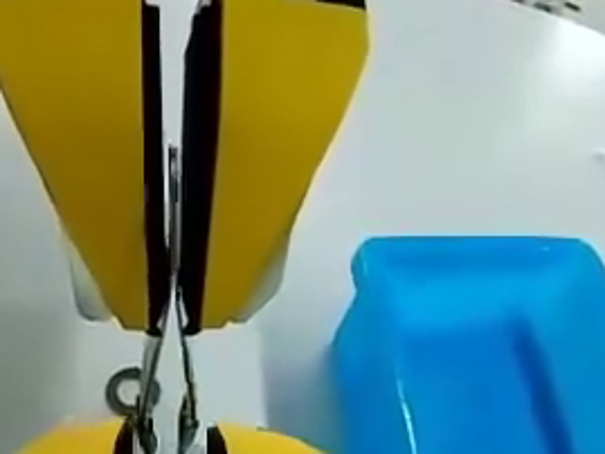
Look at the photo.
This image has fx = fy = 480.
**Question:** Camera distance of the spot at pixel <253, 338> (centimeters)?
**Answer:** 18.1cm from the camera.

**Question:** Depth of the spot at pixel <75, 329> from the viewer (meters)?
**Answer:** Somewhere near 0.162m.

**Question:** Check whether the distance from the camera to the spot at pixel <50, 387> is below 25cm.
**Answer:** yes

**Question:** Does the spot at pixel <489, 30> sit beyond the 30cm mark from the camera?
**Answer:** yes

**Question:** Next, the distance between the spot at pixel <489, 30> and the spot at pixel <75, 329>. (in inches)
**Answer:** Around 22.7in, point to point.

